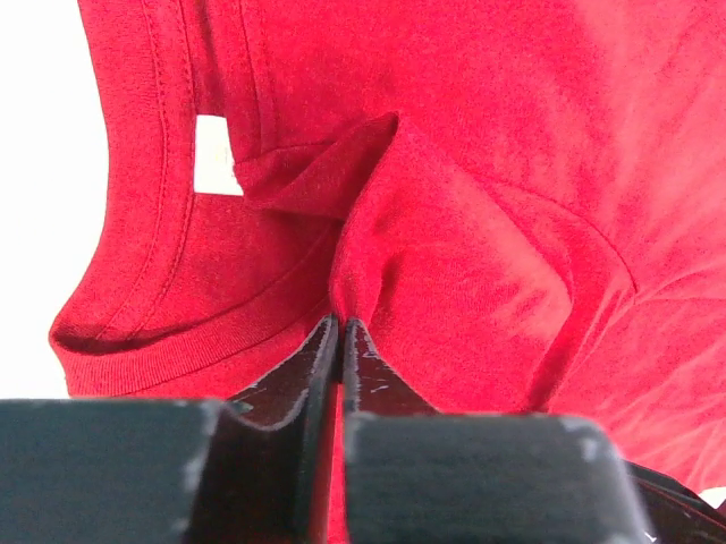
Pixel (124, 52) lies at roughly 0.127 m from the camera.
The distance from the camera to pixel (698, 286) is 0.266 m.
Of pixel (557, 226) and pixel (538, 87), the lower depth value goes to pixel (538, 87).
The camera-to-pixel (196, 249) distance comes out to 0.158 m.
